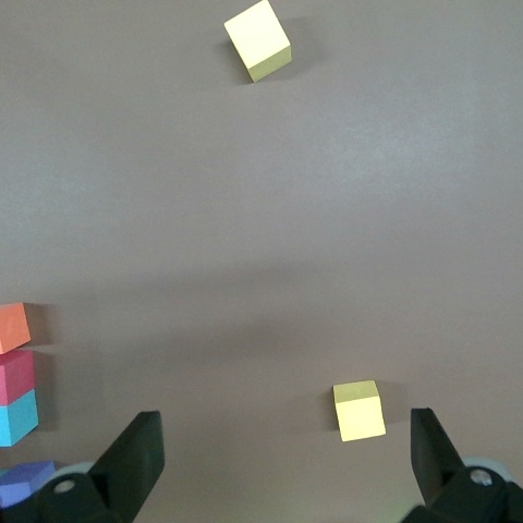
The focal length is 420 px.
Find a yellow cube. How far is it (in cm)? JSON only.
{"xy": [255, 32], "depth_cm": 51.0}
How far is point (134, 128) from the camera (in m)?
0.585
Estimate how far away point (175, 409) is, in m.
0.646
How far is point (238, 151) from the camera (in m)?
0.590
